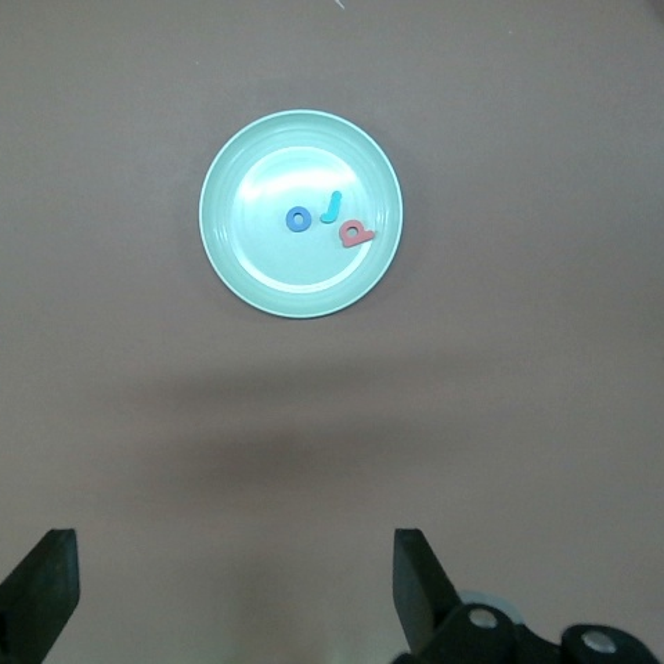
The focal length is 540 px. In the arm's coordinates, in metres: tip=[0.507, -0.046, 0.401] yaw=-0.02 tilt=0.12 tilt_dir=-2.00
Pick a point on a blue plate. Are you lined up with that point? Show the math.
Blue plate: at (302, 197)
Spot straight below the gripper: (280, 319)
Error right in the image ≈ 0.024 m
Error up in the image ≈ 0.123 m
Image right, in the arm's axes = (cos(yaw), sin(yaw)) = (cos(-0.02), sin(-0.02)) = (1.000, -0.020)
Image up, in the arm's axes = (-sin(yaw), cos(yaw)) = (0.020, 1.000)
Move = error right * image right + error up * image up = 0.024 * (1.000, -0.020) + 0.123 * (0.020, 1.000) = (0.026, 0.123) m
Goal = tip + move = (0.507, -0.046) + (0.026, 0.123) = (0.533, 0.077) m
Length of the move = sqrt(0.026^2 + 0.123^2) = 0.126 m
Lined up (within 0.02 m)? 0.126 >= 0.02, so no
